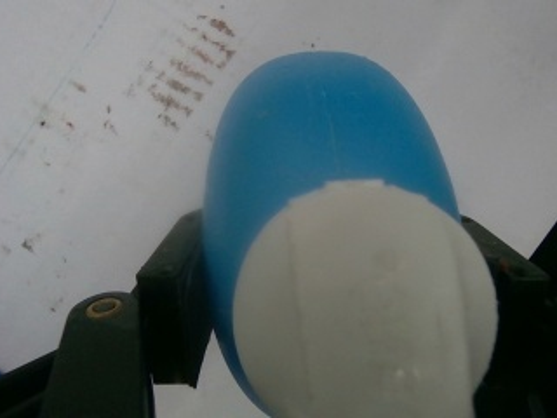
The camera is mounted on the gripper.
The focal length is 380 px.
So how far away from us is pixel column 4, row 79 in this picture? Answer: roughly 0.235 meters
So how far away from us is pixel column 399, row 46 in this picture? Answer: roughly 0.230 meters
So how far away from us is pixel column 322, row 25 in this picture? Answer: roughly 0.230 meters
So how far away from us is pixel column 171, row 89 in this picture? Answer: roughly 0.233 meters
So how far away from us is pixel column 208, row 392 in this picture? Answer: roughly 0.239 meters
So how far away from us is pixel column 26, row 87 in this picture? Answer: roughly 0.234 meters
